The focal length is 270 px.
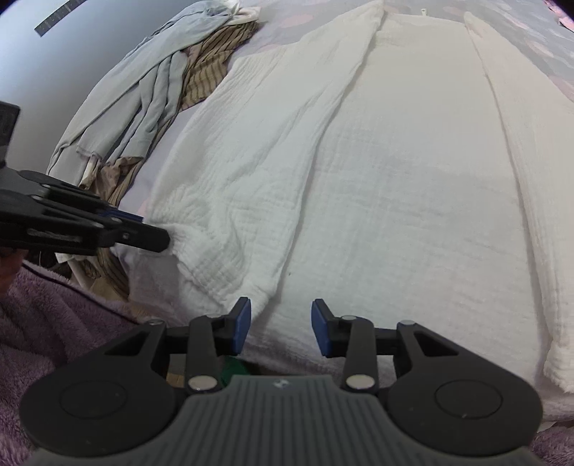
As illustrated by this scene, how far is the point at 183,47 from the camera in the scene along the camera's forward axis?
1.183ft

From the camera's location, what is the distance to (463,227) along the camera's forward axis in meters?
0.167

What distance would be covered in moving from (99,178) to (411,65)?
47.0 centimetres

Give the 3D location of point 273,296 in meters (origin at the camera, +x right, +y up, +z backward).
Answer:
(-0.007, -0.041, -0.197)

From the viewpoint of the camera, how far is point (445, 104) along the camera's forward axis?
21.2cm

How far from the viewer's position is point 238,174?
0.816ft

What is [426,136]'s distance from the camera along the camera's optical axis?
20.4cm

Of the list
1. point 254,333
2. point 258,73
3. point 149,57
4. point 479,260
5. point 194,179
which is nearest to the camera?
point 479,260

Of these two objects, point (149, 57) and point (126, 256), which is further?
point (149, 57)

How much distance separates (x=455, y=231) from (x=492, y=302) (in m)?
0.060

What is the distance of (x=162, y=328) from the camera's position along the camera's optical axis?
82mm

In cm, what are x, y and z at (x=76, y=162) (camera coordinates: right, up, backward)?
(-36.6, 14.0, -35.7)

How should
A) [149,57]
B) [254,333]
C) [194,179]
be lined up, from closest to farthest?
[254,333] → [194,179] → [149,57]

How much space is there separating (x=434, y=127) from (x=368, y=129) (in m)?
0.065

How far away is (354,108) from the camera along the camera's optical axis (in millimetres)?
241

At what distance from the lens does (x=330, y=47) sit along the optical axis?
29.1 centimetres

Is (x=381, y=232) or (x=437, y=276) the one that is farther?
(x=381, y=232)

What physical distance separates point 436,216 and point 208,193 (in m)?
0.201

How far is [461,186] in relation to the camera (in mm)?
177

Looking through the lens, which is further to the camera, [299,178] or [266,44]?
[266,44]

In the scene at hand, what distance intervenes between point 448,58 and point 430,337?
1.219 feet

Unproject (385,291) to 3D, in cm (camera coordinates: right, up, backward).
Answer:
(7.0, -3.5, -17.3)

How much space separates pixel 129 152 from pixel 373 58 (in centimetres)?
36.1
